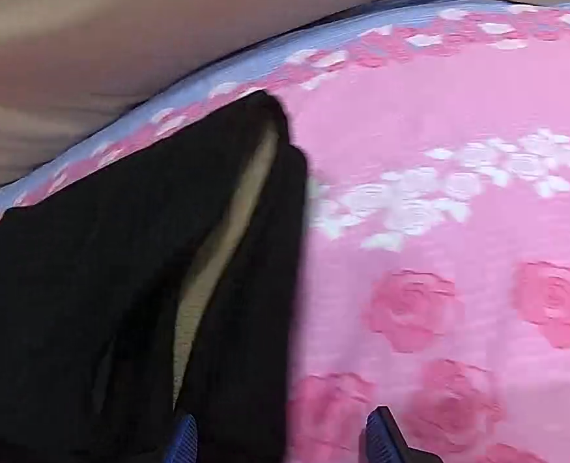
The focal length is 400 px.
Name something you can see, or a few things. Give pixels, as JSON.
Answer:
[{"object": "pants", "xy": [68, 306]}]

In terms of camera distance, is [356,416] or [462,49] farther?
[462,49]

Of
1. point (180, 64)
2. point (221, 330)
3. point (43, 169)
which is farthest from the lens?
point (43, 169)

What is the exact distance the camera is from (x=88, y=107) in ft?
1.833

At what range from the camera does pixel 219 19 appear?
448mm

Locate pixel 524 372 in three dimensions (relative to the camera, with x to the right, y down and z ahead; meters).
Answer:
(0.078, 0.041, 0.107)

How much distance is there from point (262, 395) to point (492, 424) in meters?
0.076

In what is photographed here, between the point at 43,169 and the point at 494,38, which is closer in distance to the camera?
the point at 494,38

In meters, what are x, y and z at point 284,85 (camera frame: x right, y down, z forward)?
(0.000, -0.149, 0.392)

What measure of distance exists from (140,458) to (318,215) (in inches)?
5.80

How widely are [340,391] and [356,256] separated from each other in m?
0.065

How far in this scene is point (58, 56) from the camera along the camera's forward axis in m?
0.444

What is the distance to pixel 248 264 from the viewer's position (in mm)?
163

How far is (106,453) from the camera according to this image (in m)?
0.124

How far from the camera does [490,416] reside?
0.101m

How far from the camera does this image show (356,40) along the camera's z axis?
0.419 meters

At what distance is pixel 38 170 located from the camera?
640 mm

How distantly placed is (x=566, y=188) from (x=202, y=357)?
0.179 metres
